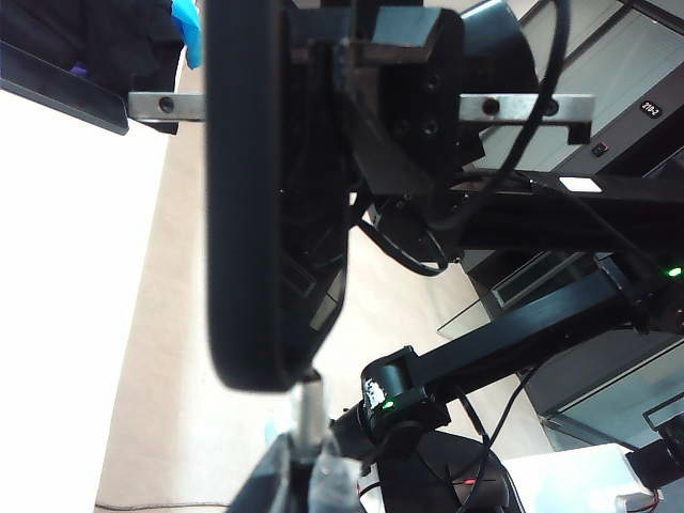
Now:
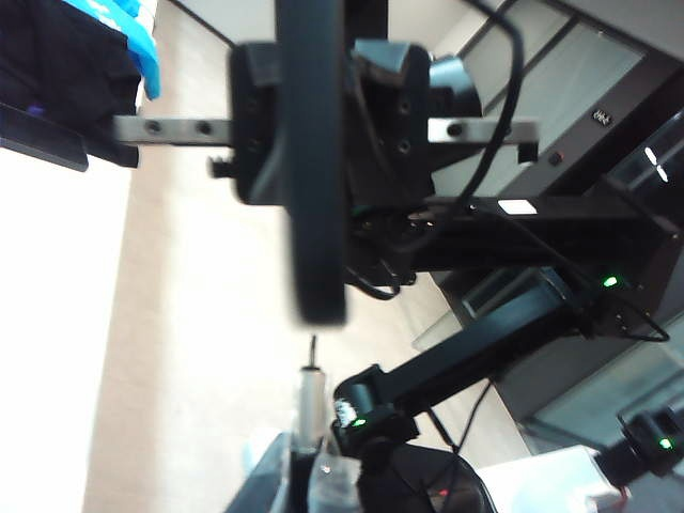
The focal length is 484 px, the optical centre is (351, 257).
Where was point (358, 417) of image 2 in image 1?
[387, 399]
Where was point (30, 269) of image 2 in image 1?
[69, 229]
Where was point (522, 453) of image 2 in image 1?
[542, 445]
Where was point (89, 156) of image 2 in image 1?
[129, 120]
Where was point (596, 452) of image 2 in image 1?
[629, 451]
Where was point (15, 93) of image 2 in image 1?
[59, 52]
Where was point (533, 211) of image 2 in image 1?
[599, 189]
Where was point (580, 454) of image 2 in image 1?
[613, 452]
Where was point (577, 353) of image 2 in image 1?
[607, 350]
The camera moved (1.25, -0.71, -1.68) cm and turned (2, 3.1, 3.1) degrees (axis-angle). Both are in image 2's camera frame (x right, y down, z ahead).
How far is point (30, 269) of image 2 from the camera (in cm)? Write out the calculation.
Same point in image 1: (69, 229)
Lens distortion: small
Corrected for the turn = (69, 229) rotated by (-2, -3.1, -3.1) degrees = (32, 262)
Shift in y = 262 - 269 = -7 px, too small to triangulate
Estimated depth: about 47.9 cm
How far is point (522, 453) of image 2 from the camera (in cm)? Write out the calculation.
Same point in image 1: (542, 445)
Lens distortion: small
Corrected for the turn = (542, 445) rotated by (-2, -3.1, -3.1) degrees = (525, 451)
Shift in x = 525 - 522 = 3 px, too small to triangulate
Estimated depth: about 275.8 cm
